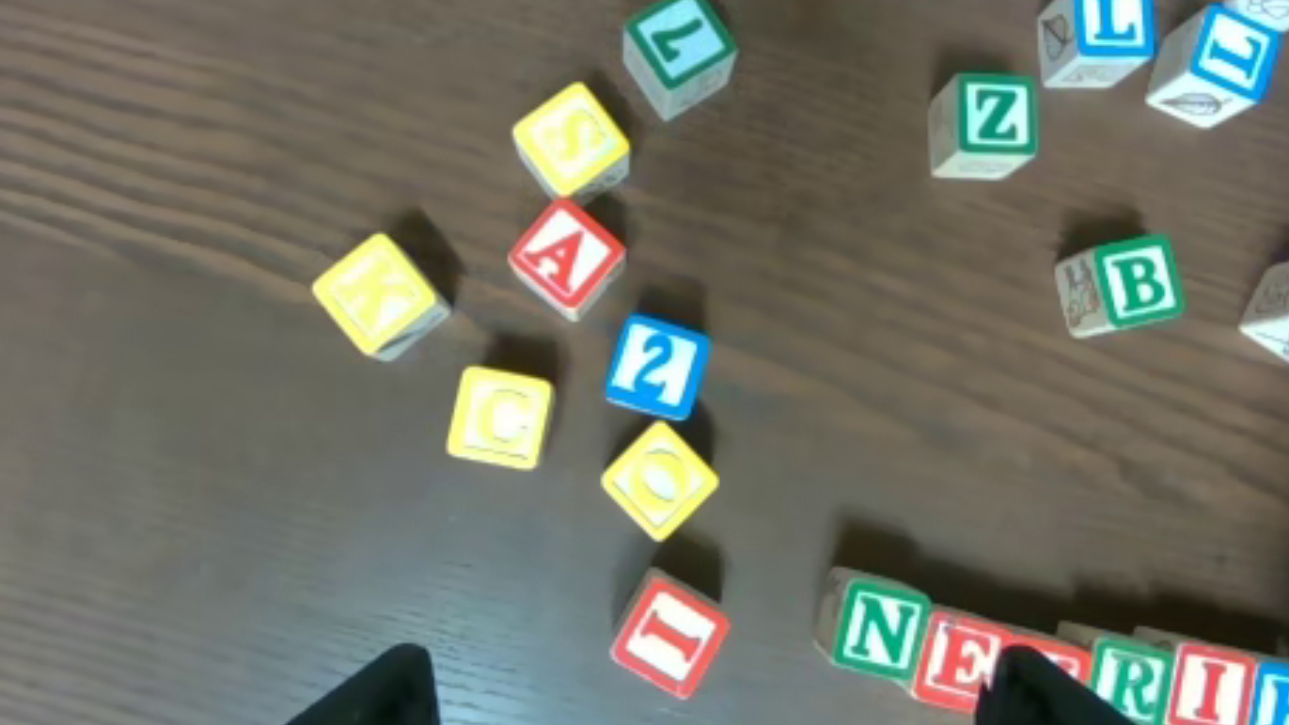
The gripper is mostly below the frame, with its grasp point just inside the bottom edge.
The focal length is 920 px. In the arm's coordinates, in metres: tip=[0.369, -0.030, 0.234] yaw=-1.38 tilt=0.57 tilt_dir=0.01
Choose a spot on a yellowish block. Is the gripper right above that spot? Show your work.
Yellowish block: at (568, 136)
Spot straight below the gripper: (622, 536)
Error right in the picture ≈ -0.022 m
Error up in the picture ≈ 0.137 m
Picture right, in the arm's axes = (cos(yaw), sin(yaw)) = (cos(-1.38), sin(-1.38)) = (0.190, -0.982)
Picture up, in the arm's axes = (-sin(yaw), cos(yaw)) = (0.982, 0.190)
Move = error right × picture right + error up × picture up = -0.022 × (0.190, -0.982) + 0.137 × (0.982, 0.190) = (0.130, 0.048) m
Goal = tip + move = (0.369, -0.030) + (0.130, 0.048) = (0.499, 0.018) m
Distance to move = √(0.130² + 0.048²) = 0.139 m
Lined up (within 0.02 m)? 0.139 ≥ 0.02, so no
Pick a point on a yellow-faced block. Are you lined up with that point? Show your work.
Yellow-faced block: at (661, 483)
Spot straight below the gripper: (622, 536)
Error right in the picture ≈ 0.011 m
Error up in the picture ≈ 0.020 m
Picture right, in the arm's axes = (cos(yaw), sin(yaw)) = (cos(-1.38), sin(-1.38)) = (0.190, -0.982)
Picture up, in the arm's axes = (-sin(yaw), cos(yaw)) = (0.982, 0.190)
Move = error right × picture right + error up × picture up = 0.011 × (0.190, -0.982) + 0.020 × (0.982, 0.190) = (0.022, -0.007) m
Goal = tip + move = (0.369, -0.030) + (0.022, -0.007) = (0.391, -0.037) m
Distance to move = √(0.022² + (-0.007)²) = 0.023 m
Lined up (within 0.02 m)? 0.023 ≥ 0.02, so no
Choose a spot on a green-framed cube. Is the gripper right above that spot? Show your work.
Green-framed cube: at (681, 52)
Spot straight below the gripper: (622, 536)
Error right in the picture ≈ 0.015 m
Error up in the picture ≈ 0.169 m
Picture right, in the arm's axes = (cos(yaw), sin(yaw)) = (cos(-1.38), sin(-1.38)) = (0.190, -0.982)
Picture up, in the arm's axes = (-sin(yaw), cos(yaw)) = (0.982, 0.190)
Move = error right × picture right + error up × picture up = 0.015 × (0.190, -0.982) + 0.169 × (0.982, 0.190) = (0.169, 0.017) m
Goal = tip + move = (0.369, -0.030) + (0.169, 0.017) = (0.538, -0.013) m
Distance to move = √(0.169² + 0.017²) = 0.170 m
Lined up (within 0.02 m)? 0.170 ≥ 0.02, so no
